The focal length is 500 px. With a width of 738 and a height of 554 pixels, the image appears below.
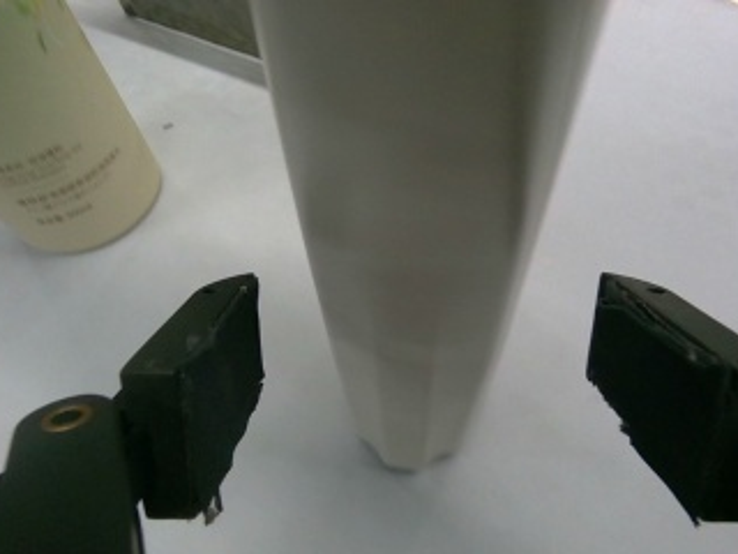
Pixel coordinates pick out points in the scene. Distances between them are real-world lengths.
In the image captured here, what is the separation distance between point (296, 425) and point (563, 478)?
10.3cm

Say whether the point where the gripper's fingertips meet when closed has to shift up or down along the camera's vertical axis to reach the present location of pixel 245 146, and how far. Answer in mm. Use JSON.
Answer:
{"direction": "up", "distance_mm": 80}

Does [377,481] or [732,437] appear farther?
[377,481]

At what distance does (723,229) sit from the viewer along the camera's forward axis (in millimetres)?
232

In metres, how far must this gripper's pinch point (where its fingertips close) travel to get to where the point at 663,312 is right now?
0.05

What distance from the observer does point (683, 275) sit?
221 millimetres

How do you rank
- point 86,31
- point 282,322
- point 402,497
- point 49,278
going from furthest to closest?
point 86,31, point 49,278, point 282,322, point 402,497

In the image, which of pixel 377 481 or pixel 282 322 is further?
pixel 282 322

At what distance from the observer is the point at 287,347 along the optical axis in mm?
218

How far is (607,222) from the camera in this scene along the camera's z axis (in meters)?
0.24

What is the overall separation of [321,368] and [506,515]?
0.09 meters

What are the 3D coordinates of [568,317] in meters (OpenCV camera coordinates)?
(0.087, 0.017, 0.215)

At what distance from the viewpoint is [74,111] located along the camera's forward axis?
0.21 m

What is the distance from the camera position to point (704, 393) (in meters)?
0.07

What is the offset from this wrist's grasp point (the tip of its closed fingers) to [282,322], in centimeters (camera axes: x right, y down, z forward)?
(-5.0, 1.4, 11.3)

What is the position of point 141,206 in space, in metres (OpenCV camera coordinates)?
(-0.115, -0.036, 0.257)

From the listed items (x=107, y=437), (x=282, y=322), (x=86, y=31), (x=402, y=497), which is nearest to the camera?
(x=107, y=437)

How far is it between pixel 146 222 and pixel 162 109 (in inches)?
3.54

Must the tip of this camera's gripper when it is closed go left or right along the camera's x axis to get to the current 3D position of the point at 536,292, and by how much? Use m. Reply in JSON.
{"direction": "right", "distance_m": 0.063}

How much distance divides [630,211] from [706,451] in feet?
0.66

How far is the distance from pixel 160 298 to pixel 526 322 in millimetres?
167

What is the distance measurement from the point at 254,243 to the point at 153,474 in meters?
0.19

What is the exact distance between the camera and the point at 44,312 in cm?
23.7

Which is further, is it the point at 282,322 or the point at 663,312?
the point at 282,322

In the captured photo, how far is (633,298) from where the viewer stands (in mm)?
87

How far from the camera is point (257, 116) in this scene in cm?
30.0

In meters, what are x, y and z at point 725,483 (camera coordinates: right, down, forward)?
(0.050, 0.029, 0.069)
